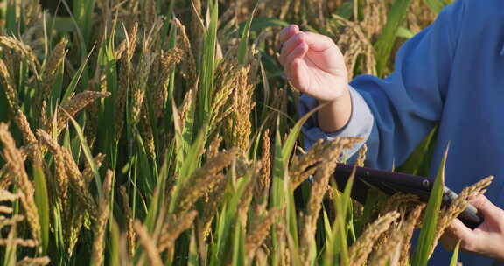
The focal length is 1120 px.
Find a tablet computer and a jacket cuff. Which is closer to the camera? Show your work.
Tablet computer: pixel (399, 186), depth ≈ 152.5 cm
Jacket cuff: pixel (349, 129), depth ≈ 185.4 cm
Depths: 152.5 < 185.4
Closer to the camera: tablet computer
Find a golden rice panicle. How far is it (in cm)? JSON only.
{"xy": [318, 195], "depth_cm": 126.3}
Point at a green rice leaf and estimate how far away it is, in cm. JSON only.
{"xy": [42, 205], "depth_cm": 135.8}
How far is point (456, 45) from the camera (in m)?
1.970
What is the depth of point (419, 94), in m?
1.964
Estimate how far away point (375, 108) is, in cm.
194.4
